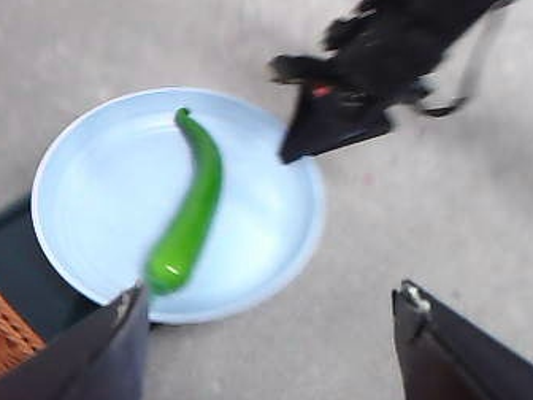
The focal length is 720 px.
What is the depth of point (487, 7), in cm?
45.3
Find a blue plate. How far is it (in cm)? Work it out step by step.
Location: (111, 183)
Edge pixels: (44, 160), (312, 247)
Apparent size = sqrt((312 - 44)**2 + (247 - 160)**2) = 282 px
Real size ~ 23.2 cm
Distance = focal length * real size / apparent size = 720 * 23.2 / 282 = 59.2 cm
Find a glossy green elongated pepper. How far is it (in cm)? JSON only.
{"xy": [175, 254], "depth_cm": 53.8}
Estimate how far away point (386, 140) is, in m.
0.69
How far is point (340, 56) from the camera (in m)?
0.50
